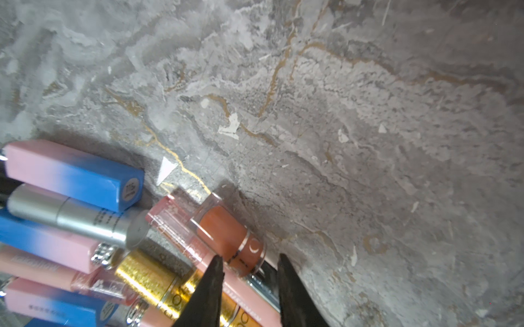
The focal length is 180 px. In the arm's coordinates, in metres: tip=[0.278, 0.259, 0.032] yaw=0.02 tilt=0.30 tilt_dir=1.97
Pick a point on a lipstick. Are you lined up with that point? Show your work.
Lipstick: at (104, 183)
Where the gripper would land: (252, 263)
Gap right in the picture: about -0.080 m
Gap up in the picture: about 0.038 m
Picture right, in the arm's axes = (cos(yaw), sin(yaw)) = (cos(0.02), sin(0.02)) = (1.000, 0.020)
Picture up, in the arm's axes = (-sin(yaw), cos(yaw)) = (-0.020, 1.000)
Move = gap right * picture right + gap up * picture up = -0.080 * (1.000, 0.020) + 0.038 * (-0.020, 1.000) = (-0.081, 0.036) m
New position = tip + move = (0.278, 0.259) + (-0.081, 0.036) = (0.197, 0.295) m
Length of the move = sqrt((-0.081)^2 + 0.036^2) = 0.089 m
Lined up (within 0.02 m)? 0.089 >= 0.02, so no
